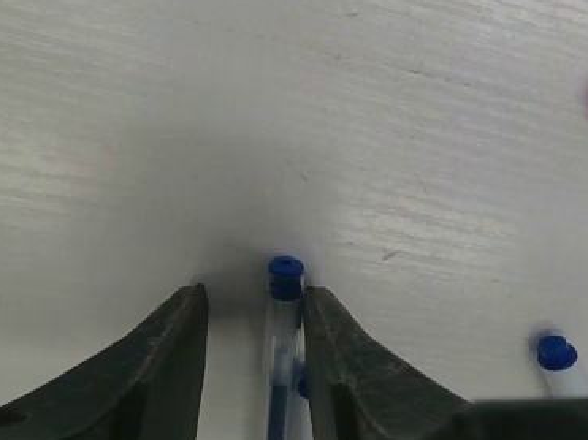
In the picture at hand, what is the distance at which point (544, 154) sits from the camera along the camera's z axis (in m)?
0.143

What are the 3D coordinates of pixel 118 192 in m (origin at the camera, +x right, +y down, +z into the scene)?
(-0.039, -0.006, 0.136)

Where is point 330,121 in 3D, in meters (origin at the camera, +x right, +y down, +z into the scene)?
(0.008, -0.021, 0.135)

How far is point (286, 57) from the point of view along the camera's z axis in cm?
12.9

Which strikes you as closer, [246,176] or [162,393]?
[162,393]

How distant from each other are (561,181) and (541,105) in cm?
2.0

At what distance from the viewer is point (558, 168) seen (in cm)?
14.5

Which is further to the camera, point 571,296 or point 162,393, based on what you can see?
point 571,296

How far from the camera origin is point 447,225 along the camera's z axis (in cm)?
14.7

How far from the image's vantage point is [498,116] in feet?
0.453

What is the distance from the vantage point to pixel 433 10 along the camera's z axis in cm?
12.8

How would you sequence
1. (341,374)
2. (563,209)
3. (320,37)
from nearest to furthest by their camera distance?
1. (341,374)
2. (320,37)
3. (563,209)

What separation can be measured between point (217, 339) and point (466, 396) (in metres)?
0.070

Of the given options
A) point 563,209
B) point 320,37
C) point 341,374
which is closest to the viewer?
point 341,374

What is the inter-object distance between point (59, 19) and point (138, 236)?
4.9 centimetres

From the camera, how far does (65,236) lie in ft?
0.455

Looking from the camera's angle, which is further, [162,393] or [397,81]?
[397,81]

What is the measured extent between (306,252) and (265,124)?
0.032 m

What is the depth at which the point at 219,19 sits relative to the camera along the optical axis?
125 mm

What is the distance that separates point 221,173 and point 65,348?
59mm

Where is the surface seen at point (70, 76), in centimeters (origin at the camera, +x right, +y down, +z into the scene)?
(-4.6, -2.9, 12.6)

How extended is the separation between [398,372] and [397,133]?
0.063 metres

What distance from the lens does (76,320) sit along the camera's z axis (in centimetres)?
14.7
